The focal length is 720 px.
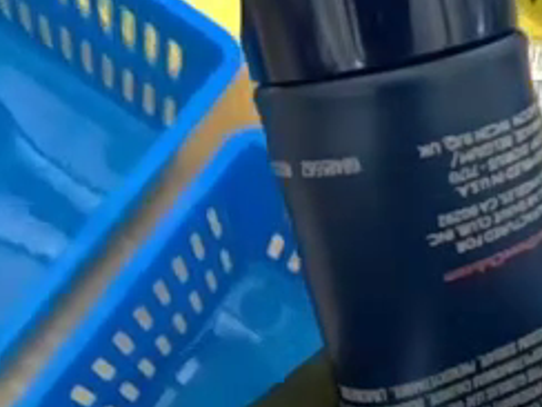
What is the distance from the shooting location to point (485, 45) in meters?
0.069

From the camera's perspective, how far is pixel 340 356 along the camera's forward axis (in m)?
0.077

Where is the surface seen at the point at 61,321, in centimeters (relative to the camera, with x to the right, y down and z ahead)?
(-5.6, 3.2, 20.6)

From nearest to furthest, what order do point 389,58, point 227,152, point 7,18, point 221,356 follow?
point 389,58
point 227,152
point 221,356
point 7,18

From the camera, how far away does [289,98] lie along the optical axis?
7.1 cm

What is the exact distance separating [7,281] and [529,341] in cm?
16.7

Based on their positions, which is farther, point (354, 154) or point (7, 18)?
point (7, 18)

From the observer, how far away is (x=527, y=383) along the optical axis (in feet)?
0.239

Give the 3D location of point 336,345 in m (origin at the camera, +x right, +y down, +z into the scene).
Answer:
(0.007, 0.016, 0.078)

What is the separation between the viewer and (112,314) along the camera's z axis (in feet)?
0.509

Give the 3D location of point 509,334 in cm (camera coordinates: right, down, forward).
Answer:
(2.5, 1.4, 7.1)

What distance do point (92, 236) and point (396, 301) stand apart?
97mm

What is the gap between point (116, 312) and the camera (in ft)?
0.513

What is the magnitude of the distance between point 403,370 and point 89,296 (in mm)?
150

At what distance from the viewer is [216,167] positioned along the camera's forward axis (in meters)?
0.165

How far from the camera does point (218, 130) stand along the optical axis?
9.01 inches

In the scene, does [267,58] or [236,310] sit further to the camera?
[236,310]

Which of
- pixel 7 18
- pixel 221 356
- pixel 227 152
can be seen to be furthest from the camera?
pixel 7 18

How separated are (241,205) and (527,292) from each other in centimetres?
11.7

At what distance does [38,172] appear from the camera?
0.221 metres

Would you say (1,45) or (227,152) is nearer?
(227,152)

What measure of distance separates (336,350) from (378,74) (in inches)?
1.19

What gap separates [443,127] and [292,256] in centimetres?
14.7
